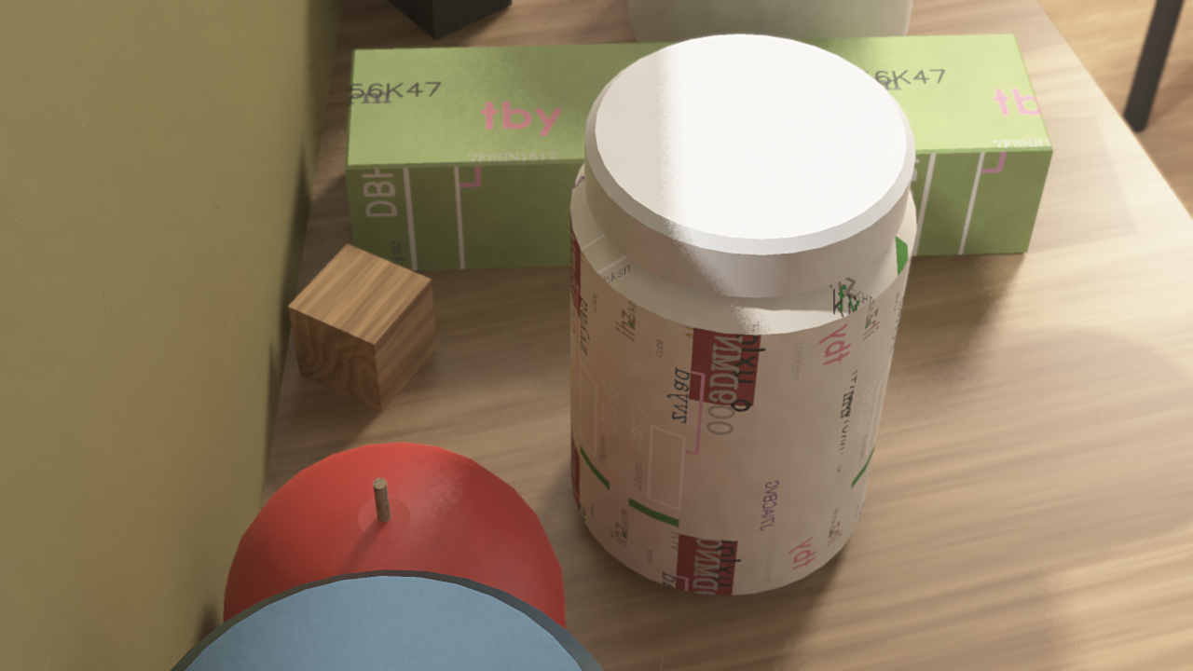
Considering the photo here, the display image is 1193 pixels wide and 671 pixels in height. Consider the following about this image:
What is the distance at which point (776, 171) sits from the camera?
0.333 metres

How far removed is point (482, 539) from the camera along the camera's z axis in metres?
0.339

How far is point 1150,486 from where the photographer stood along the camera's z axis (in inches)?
16.66

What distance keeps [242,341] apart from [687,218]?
0.117 meters

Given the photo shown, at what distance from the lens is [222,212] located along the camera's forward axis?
369 mm

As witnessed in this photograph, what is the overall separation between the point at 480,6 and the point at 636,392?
21.6 cm

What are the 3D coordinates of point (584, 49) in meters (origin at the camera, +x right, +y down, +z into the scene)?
(-0.003, -0.075, 0.473)

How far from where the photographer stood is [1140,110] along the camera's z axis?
189.2 cm

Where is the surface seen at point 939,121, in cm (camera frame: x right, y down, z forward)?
(8.6, -5.4, 45.4)

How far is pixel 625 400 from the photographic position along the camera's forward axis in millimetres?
360

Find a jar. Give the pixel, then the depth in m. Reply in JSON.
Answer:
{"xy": [734, 308], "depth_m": 0.332}

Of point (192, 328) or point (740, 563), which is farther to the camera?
point (740, 563)

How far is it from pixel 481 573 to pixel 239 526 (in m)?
0.079

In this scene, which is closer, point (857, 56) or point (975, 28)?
point (857, 56)

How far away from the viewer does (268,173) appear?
42.2 cm

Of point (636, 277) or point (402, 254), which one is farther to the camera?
point (402, 254)

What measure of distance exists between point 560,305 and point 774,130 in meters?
0.131

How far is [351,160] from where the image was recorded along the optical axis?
44.2 cm
